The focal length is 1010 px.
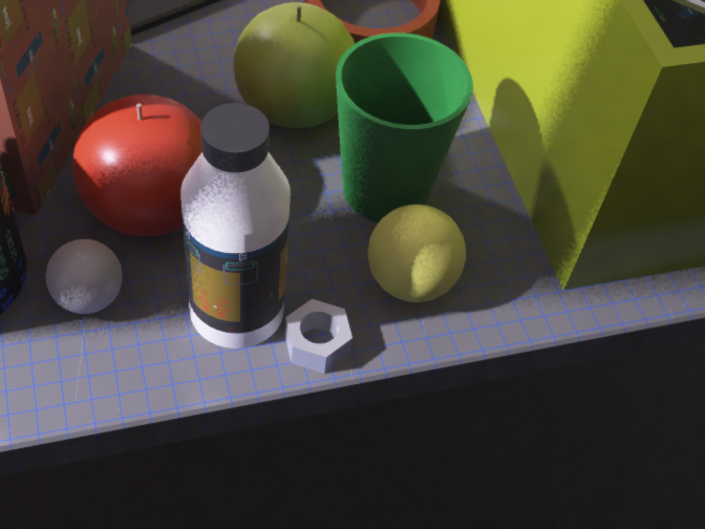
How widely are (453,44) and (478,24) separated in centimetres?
5.1

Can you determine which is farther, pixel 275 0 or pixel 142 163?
pixel 275 0

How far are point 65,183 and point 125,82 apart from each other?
0.300 ft

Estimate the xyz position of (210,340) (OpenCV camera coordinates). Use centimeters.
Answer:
(-7.6, 4.1, 54.1)

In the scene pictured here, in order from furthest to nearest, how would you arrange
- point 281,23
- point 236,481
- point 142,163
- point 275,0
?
point 236,481 > point 275,0 > point 281,23 > point 142,163

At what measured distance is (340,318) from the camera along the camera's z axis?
0.538 m

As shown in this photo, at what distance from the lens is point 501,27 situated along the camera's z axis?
24.05 inches

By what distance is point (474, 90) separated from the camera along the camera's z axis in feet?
2.201

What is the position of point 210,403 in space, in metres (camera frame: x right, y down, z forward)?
(-0.073, 0.072, 0.520)

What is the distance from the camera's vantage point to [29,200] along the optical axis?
57.2 cm

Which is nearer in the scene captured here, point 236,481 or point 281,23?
point 281,23

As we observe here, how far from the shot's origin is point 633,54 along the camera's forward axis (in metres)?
0.469

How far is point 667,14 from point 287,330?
364mm

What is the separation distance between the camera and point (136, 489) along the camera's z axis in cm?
134.5

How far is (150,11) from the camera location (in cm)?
68.4

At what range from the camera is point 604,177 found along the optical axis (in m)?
0.514

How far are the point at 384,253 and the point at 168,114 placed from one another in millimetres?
138
